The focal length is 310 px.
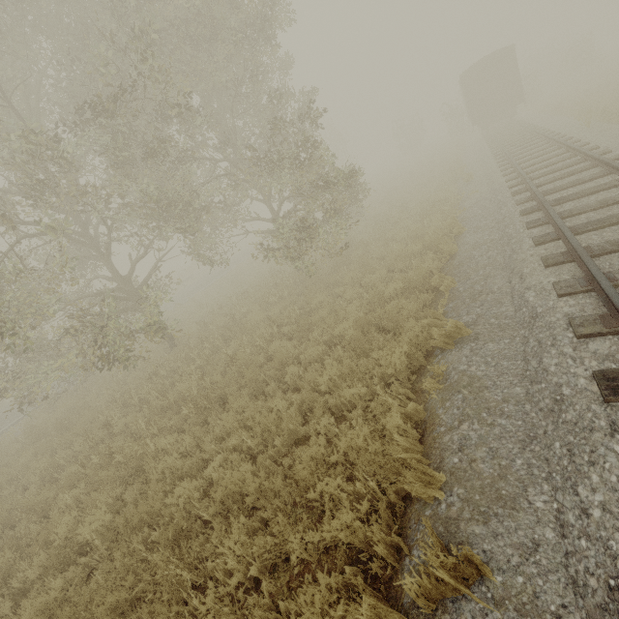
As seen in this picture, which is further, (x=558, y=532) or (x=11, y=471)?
(x=11, y=471)

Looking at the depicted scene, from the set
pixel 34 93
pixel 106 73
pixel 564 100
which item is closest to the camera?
pixel 106 73

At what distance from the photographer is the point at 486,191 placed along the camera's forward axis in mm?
11586

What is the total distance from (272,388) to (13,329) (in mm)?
5752

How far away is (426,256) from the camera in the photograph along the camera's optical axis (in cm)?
904

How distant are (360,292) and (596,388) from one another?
6596 millimetres

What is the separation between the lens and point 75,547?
188 inches

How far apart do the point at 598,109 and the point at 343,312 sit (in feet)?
58.4

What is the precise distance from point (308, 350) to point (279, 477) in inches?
127

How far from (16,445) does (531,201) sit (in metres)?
18.8

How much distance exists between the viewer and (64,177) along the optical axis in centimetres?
844

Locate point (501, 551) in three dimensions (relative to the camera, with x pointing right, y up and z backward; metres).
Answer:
(1.55, -1.96, -2.50)

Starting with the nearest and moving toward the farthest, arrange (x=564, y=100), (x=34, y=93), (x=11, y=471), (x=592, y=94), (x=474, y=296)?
(x=474, y=296) → (x=11, y=471) → (x=34, y=93) → (x=592, y=94) → (x=564, y=100)

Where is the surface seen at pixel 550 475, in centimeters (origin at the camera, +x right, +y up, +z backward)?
(218, -150, -280)

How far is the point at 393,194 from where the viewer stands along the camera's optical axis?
2061 centimetres

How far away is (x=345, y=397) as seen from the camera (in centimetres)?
551

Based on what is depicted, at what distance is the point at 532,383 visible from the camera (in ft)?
12.1

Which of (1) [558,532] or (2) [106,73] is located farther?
(2) [106,73]

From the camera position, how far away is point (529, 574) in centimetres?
232

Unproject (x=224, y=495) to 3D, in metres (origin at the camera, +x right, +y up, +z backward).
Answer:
(-1.35, -2.97, -4.94)

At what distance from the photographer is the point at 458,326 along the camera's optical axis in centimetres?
500

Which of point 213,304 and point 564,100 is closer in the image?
point 213,304

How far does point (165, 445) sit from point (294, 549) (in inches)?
160
